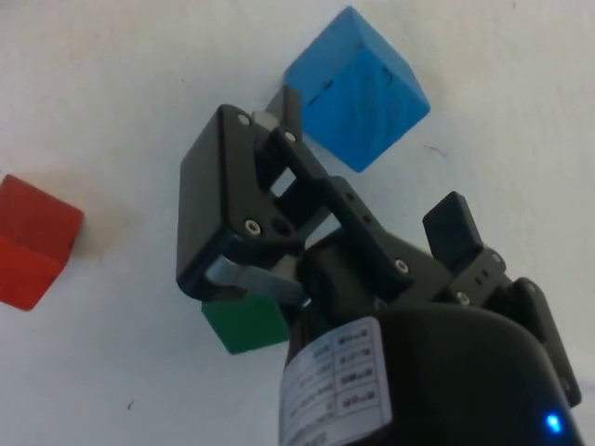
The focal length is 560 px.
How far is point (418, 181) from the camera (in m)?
0.358
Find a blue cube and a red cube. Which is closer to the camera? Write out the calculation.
Blue cube: pixel (363, 95), depth: about 26.2 cm
Red cube: pixel (40, 227), depth: about 32.4 cm
Depths: 26.2 < 32.4
Closer: blue cube
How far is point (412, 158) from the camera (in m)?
0.346
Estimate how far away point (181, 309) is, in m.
0.419
